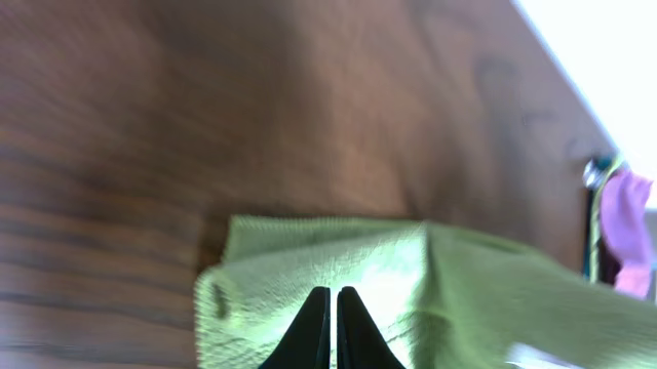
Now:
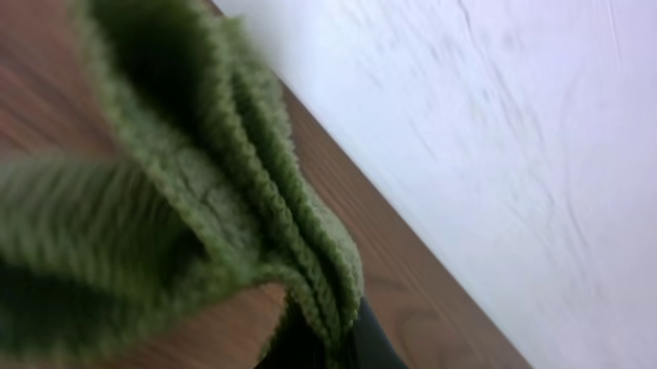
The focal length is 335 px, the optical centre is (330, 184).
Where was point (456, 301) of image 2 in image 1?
[540, 61]
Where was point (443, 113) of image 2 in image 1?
out of view
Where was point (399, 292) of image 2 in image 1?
[474, 35]
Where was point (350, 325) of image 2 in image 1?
on the gripper
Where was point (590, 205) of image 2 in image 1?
out of view
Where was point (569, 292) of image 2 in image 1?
out of view
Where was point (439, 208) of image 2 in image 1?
out of view
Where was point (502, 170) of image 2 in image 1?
out of view
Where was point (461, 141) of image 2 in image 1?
out of view
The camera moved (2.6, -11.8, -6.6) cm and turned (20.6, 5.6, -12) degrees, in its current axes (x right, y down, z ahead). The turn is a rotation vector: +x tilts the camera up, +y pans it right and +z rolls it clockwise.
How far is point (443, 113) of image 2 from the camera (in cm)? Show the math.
Same point in image 1: out of view, so can't triangulate
Estimated depth ≈ 30.5 cm
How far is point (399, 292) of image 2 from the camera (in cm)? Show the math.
Same point in image 1: (474, 35)
Lens distortion: small
With the camera's turn undone = (474, 35) rotated by (-20.6, -5.6, 12) degrees = (441, 192)
Shift in y = 192 − 292 = -100 px
Pixels from centre = 192 − 184 = 8 px
Depth = (focal length × move down − pixels from centre × move ahead) ÷ shift = (335 × (-11.8) − 8 × (-6.6)) ÷ (-100) = (-3953 − (-52.8)) ÷ (-100) = -3900.2 ÷ (-100) = 39.0 cm
